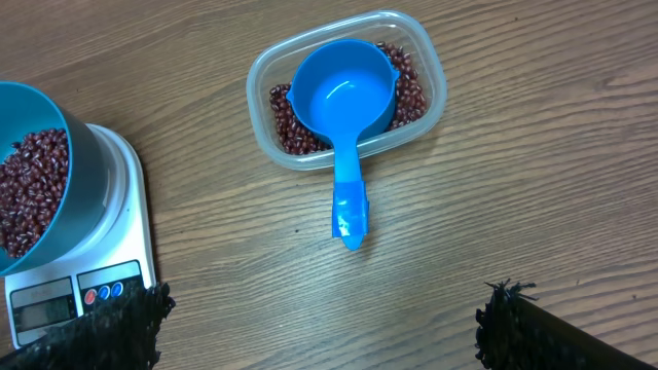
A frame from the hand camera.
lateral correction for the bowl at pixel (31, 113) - Left.
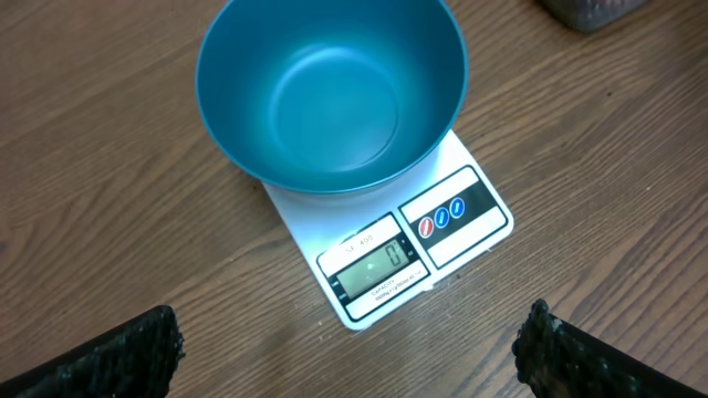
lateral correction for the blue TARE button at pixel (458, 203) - Right.
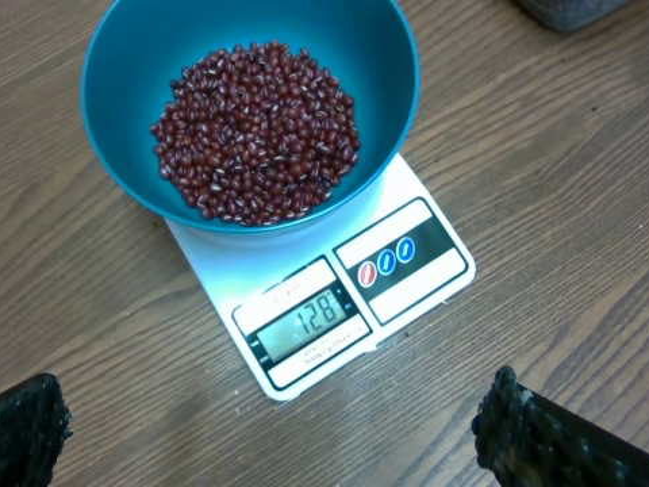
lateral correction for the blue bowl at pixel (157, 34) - Left.
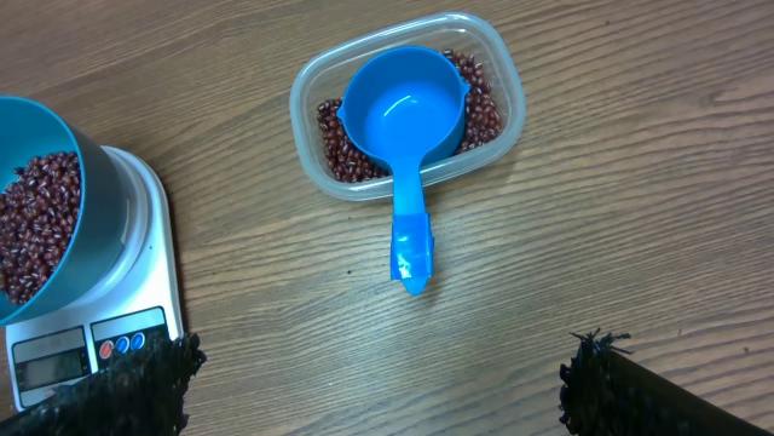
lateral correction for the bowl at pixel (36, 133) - Left.
